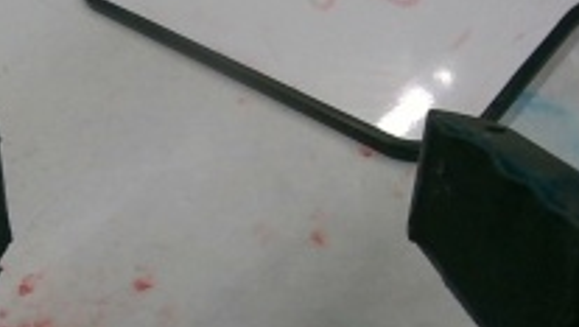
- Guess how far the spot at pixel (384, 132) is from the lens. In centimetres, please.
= 17.0
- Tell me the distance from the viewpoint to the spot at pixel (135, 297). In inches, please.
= 5.8
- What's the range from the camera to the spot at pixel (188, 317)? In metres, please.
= 0.144
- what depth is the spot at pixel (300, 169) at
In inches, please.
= 6.6
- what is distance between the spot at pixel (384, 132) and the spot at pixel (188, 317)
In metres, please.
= 0.071
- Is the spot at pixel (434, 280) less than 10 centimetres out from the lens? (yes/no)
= no
